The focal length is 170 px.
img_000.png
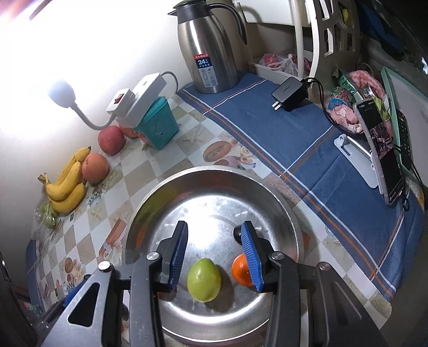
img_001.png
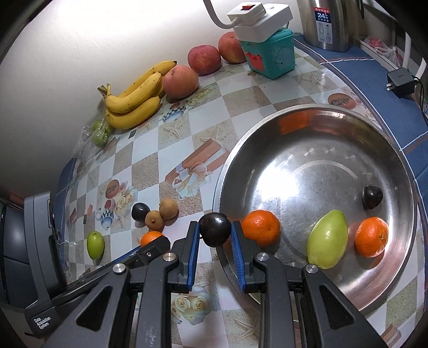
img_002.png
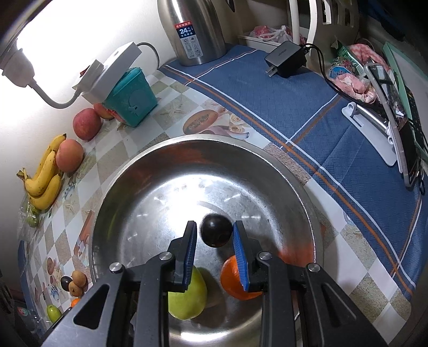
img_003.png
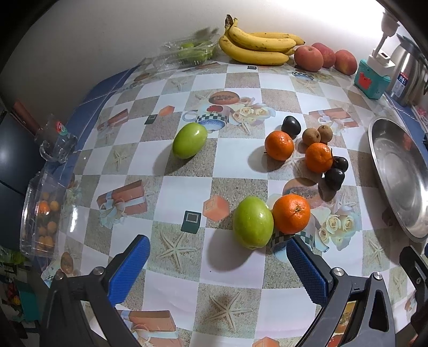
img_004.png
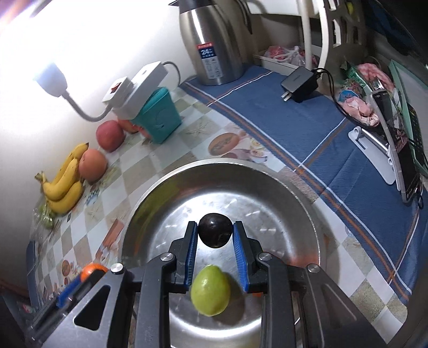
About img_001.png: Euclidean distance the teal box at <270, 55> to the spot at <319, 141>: 15.6 cm
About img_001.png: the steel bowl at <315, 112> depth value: 15.2 cm
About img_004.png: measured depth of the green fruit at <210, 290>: 12.8 cm
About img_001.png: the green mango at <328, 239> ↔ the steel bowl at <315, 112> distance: 14.1 cm
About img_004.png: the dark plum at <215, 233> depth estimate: 11.5 cm
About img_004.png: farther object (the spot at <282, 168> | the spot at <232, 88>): the spot at <232, 88>
